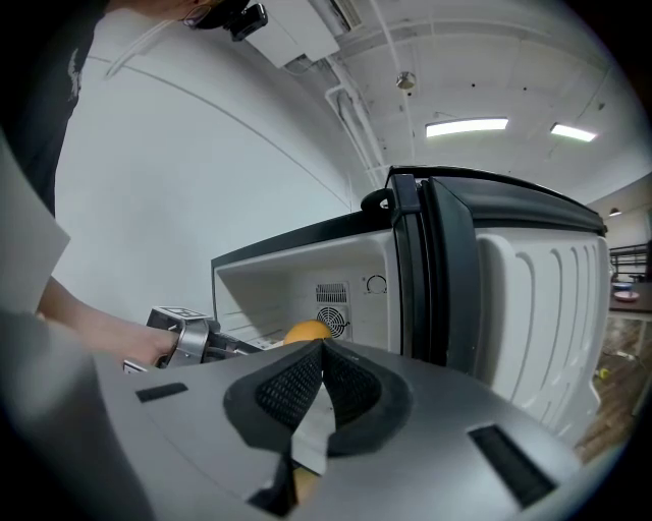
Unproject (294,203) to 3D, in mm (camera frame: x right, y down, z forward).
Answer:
(-224, -406, 1037)

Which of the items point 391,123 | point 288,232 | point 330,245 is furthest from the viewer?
point 391,123

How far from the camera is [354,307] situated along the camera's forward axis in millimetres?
337

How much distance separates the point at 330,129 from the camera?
1.70 m

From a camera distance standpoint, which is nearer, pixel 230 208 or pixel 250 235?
pixel 230 208

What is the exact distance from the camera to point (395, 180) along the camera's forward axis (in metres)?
0.07

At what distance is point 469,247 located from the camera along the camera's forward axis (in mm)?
53

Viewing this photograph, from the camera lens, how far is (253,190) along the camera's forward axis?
734 millimetres

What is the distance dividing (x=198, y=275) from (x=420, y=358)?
0.68 m

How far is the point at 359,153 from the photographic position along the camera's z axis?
1662 mm

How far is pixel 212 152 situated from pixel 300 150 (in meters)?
0.81

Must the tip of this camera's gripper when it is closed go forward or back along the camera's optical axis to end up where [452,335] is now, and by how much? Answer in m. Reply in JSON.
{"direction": "back", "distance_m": 0.054}

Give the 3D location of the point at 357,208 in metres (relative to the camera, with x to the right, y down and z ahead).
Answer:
(0.470, -0.808, 2.280)

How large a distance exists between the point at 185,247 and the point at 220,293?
33.7cm

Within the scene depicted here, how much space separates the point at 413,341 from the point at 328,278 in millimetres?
315

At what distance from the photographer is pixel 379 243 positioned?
0.395 feet

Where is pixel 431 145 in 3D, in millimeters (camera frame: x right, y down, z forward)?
(1858, -2051, 2028)

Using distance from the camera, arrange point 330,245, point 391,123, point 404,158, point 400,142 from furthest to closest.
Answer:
1. point 404,158
2. point 400,142
3. point 391,123
4. point 330,245

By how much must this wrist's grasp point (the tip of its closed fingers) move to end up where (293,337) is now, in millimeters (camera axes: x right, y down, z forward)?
(-41, 60, 102)

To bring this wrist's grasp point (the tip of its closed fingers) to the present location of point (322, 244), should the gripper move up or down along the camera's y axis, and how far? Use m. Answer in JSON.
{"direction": "up", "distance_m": 0.068}

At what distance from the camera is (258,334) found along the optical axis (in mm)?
364

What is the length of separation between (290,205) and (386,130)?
228.1cm

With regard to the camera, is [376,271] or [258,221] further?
[258,221]

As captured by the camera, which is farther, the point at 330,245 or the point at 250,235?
the point at 250,235

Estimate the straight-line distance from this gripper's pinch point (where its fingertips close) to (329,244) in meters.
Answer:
0.08

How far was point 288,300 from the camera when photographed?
17.68 inches
